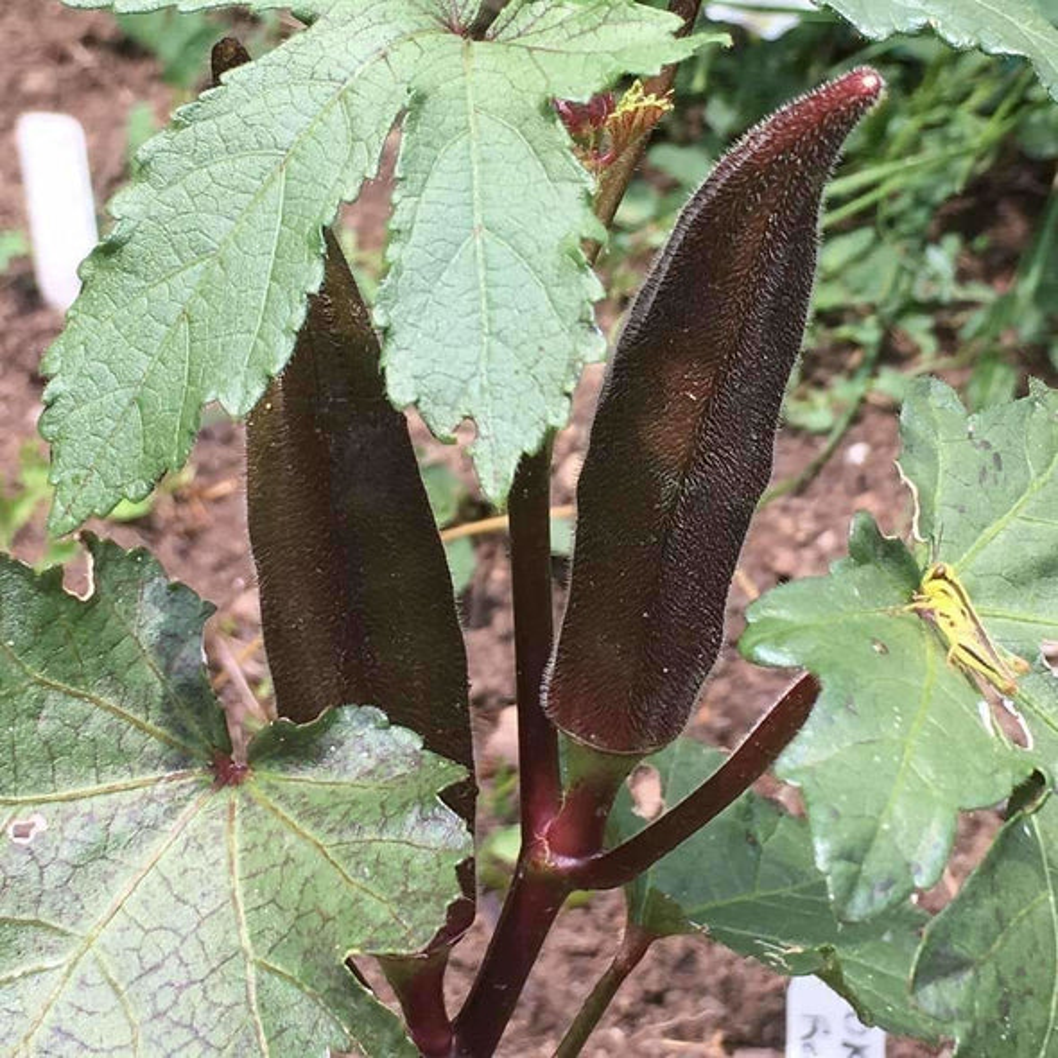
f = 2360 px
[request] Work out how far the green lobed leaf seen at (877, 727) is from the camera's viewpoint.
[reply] Depth: 32.2 cm.
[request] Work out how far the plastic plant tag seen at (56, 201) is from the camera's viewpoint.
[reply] Depth: 64.9 cm.
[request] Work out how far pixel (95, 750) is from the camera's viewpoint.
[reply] Depth: 36.7 cm.
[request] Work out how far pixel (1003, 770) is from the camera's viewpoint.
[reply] Depth: 32.5 cm.
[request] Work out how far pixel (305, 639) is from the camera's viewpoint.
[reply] Depth: 40.2 cm.
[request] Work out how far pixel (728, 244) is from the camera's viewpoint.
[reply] Depth: 34.8 cm.
